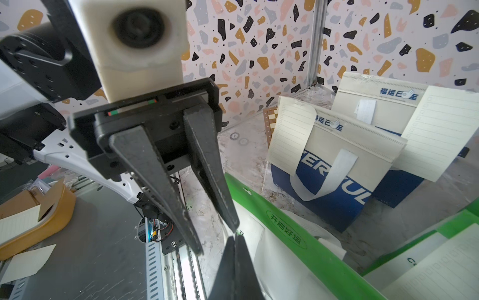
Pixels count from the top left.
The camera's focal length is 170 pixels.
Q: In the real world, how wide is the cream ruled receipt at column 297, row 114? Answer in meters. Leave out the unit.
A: 0.067
